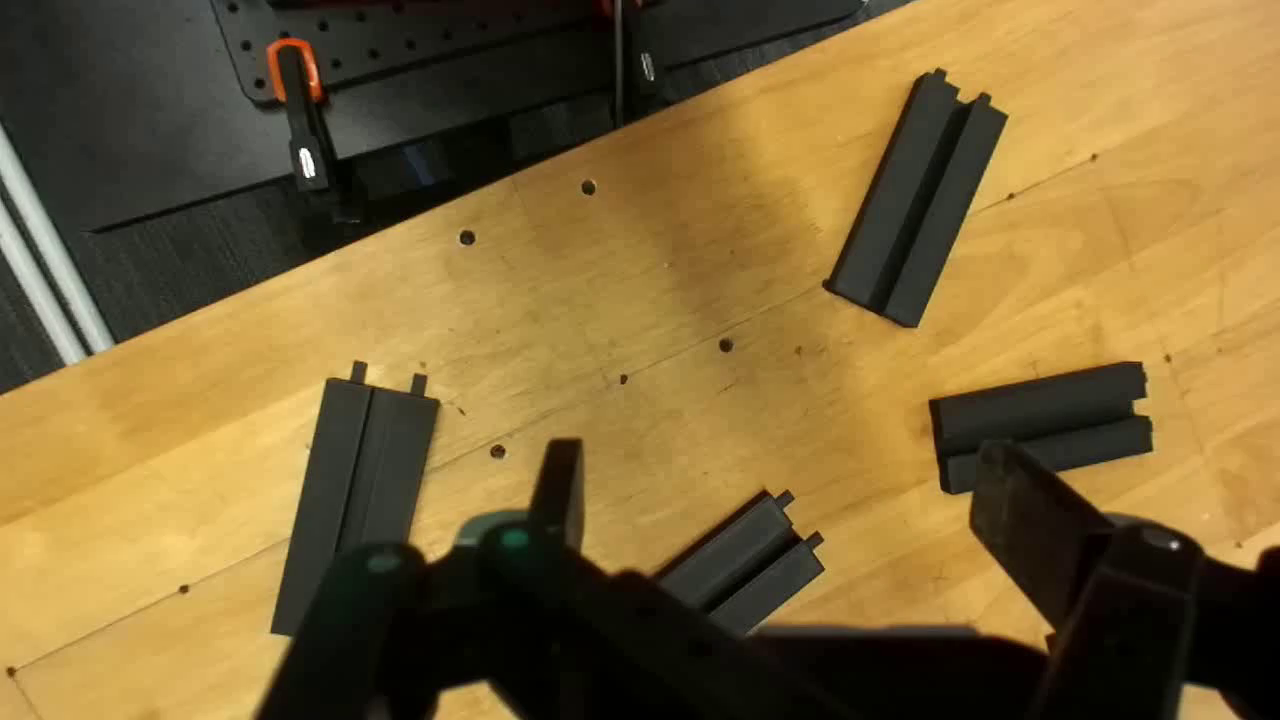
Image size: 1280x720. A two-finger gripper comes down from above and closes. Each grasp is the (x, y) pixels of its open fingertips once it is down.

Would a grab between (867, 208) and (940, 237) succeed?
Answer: No

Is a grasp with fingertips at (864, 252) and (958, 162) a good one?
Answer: No

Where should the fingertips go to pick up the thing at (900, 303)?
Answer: [[858, 170], [969, 226]]

